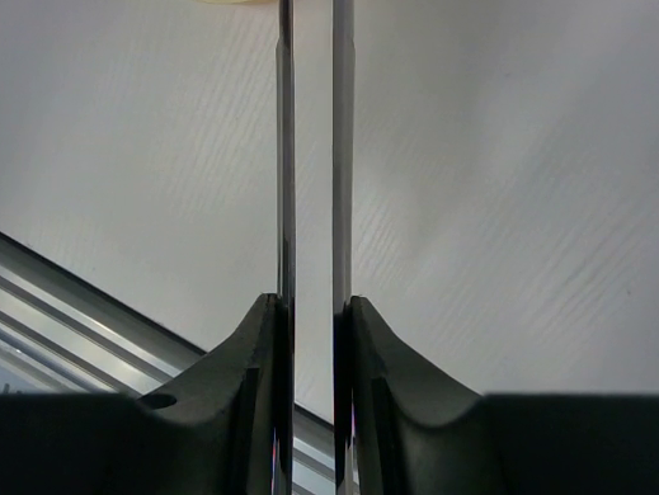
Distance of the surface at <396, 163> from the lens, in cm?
25.5
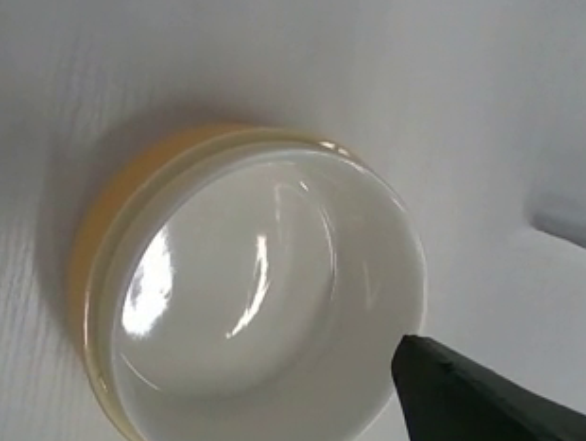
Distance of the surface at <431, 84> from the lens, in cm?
30.0
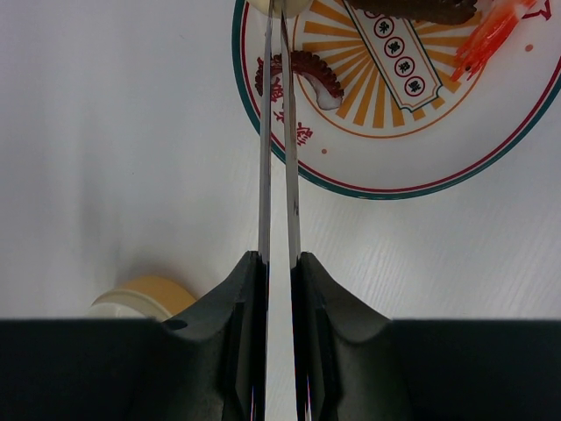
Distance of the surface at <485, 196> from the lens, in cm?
22.7
